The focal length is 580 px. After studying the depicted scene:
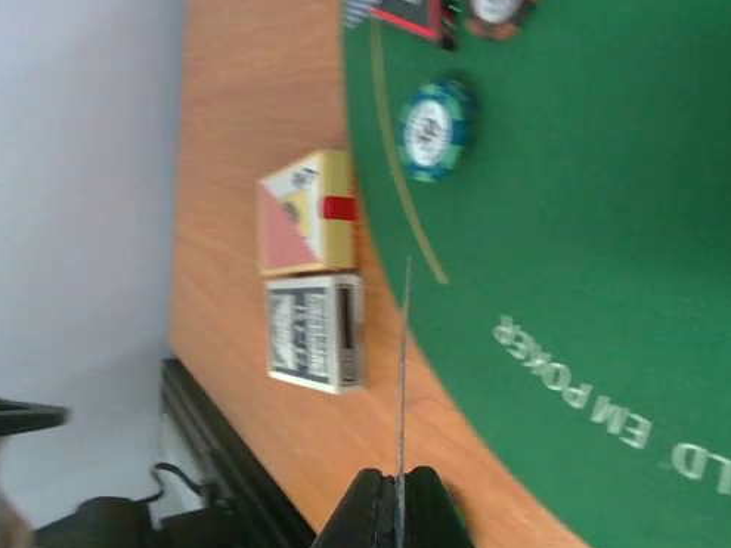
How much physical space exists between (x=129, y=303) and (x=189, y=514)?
0.992 ft

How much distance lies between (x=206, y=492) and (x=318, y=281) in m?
0.32

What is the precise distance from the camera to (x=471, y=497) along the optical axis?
0.25 m

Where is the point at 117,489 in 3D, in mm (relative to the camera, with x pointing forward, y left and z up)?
(740, 316, -275)

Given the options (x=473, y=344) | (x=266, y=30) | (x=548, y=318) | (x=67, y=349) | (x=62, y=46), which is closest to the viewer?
(x=548, y=318)

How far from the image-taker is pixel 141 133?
0.66 meters

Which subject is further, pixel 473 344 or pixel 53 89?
pixel 53 89

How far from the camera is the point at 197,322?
1.918 ft

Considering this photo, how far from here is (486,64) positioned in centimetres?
23.5

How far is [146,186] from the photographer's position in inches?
26.44

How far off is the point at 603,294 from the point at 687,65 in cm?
7.3

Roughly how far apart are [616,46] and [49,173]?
59.9 cm

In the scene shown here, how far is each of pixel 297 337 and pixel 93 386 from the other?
18.04 inches

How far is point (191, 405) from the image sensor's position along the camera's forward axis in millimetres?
634

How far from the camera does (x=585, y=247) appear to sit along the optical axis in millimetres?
195

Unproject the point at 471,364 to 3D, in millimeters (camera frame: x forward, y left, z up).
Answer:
(245, -46, -39)

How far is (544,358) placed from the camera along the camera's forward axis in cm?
21.1

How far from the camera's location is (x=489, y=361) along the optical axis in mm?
235

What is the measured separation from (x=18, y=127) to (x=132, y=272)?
0.19 metres

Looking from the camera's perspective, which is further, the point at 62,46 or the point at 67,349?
the point at 67,349

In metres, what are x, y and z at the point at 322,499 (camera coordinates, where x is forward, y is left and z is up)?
(0.367, 0.027, -0.145)

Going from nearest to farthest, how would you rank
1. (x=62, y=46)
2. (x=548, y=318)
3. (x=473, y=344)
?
1. (x=548, y=318)
2. (x=473, y=344)
3. (x=62, y=46)

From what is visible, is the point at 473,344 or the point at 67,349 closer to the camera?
the point at 473,344
